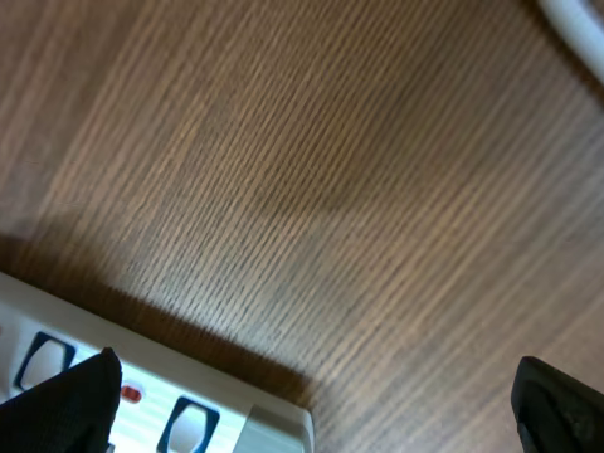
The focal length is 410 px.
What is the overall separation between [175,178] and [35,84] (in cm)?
5.9

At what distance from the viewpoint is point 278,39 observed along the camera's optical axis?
12.8cm

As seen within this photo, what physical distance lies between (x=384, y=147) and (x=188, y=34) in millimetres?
73

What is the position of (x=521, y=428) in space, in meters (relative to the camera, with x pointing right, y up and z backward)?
(0.050, -0.046, -0.090)

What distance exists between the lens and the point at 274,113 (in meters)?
0.13

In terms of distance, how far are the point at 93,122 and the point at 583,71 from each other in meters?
0.16

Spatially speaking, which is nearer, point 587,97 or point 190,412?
point 587,97

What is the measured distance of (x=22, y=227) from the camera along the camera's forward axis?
157 mm

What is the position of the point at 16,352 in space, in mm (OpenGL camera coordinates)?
(-98, -44, -143)

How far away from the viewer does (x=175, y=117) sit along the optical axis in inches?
5.45

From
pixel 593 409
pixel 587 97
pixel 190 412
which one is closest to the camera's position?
pixel 593 409

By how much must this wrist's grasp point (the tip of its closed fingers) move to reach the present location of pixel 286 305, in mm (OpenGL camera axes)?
(-9, 7, -51)

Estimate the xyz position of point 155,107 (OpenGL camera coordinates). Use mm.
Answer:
(-49, 40, -139)

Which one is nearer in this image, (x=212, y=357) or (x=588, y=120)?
(x=588, y=120)

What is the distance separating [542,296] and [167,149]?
135 mm

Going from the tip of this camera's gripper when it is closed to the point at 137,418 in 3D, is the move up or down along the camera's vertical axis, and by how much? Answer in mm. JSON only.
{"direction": "down", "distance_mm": 32}

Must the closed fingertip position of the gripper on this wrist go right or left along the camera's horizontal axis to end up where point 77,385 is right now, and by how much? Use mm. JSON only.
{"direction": "left", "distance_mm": 47}

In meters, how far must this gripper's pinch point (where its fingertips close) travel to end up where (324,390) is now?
0.06

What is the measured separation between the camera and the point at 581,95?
117mm

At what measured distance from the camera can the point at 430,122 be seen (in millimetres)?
125

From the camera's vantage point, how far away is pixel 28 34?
14.1 cm

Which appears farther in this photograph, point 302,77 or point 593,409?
point 302,77

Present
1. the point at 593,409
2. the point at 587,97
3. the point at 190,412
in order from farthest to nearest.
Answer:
the point at 190,412 > the point at 587,97 > the point at 593,409

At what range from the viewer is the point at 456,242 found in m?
0.13

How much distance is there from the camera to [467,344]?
138 millimetres

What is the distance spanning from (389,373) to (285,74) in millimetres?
108

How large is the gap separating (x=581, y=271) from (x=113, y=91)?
165 mm
